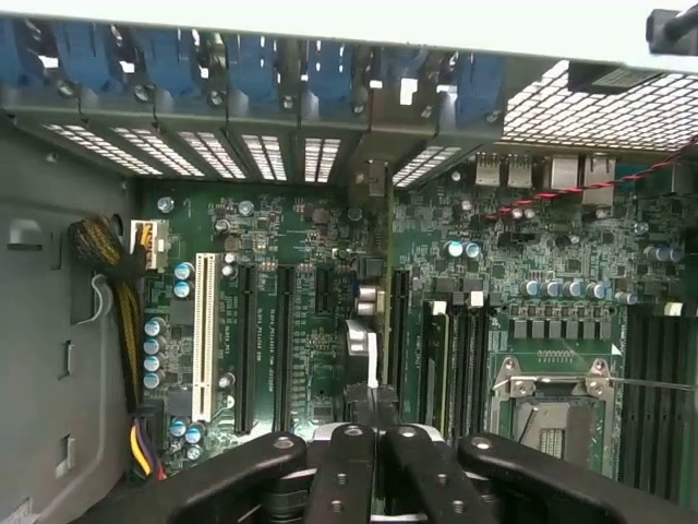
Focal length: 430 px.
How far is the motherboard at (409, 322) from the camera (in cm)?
24.5
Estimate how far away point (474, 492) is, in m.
0.080
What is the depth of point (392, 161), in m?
0.168
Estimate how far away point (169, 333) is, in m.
0.227
